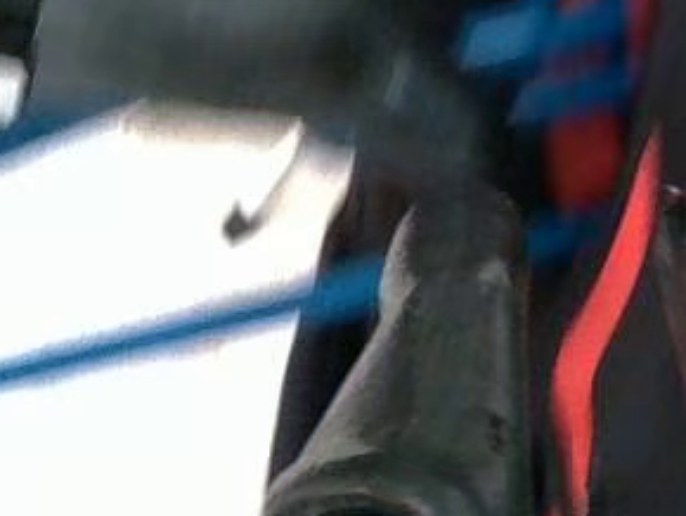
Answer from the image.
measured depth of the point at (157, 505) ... 33.6 inches
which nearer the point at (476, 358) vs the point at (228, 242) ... The point at (476, 358)
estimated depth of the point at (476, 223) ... 3.4 inches
